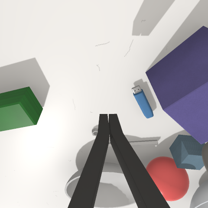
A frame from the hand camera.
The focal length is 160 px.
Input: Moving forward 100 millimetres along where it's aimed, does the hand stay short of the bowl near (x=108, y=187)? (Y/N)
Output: N
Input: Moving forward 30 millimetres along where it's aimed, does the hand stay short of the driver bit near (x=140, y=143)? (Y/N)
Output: Y
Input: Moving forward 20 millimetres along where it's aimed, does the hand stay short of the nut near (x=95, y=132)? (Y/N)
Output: Y
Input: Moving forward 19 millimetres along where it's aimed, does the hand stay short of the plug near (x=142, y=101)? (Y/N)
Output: Y
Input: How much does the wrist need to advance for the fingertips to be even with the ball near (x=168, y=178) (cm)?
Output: 0.8 centimetres ahead.
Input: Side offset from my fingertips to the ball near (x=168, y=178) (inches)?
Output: I'd say 3.3 inches right.
